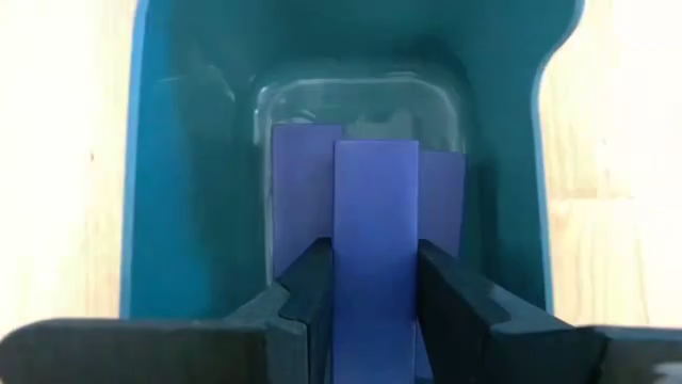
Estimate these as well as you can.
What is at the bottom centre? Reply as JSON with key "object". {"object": "purple bar"}
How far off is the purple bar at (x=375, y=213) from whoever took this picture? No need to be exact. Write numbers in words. nine centimetres
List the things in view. purple bars, teal bin, black gripper fingers, wooden surface
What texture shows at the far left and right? pale wood grain
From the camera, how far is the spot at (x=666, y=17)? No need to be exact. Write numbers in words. fifteen centimetres
